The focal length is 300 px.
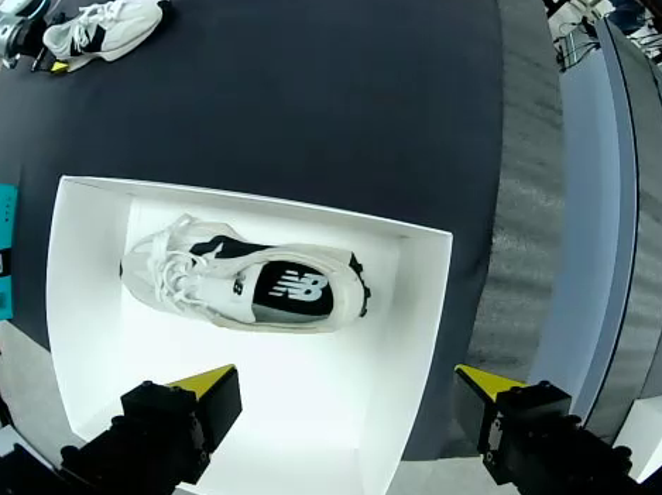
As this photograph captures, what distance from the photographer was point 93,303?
11.33 inches

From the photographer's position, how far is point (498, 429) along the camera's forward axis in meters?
0.06

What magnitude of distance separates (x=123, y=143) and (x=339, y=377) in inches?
17.80

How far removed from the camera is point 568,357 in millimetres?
420

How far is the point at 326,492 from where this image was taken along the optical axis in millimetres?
258

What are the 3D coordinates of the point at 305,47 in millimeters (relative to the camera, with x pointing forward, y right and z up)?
(343, -39, 276)

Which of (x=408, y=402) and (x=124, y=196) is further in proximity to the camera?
(x=124, y=196)

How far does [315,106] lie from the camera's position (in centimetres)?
34.4

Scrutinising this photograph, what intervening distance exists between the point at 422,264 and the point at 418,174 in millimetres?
138

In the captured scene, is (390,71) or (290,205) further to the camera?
(390,71)

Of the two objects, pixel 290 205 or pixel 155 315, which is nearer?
pixel 290 205

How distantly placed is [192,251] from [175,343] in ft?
0.50

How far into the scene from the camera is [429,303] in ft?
0.74

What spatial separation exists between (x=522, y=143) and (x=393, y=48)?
0.23 metres

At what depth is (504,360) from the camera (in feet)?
1.16

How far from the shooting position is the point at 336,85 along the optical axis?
0.34 meters

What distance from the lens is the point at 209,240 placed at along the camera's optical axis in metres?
0.30

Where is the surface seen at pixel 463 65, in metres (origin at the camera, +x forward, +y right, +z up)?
(0.341, 0.186, 0.266)

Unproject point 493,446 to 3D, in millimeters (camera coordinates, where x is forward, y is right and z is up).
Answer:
(63, 46, -58)

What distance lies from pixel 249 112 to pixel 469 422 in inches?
15.11

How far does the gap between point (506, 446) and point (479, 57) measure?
47.8 centimetres
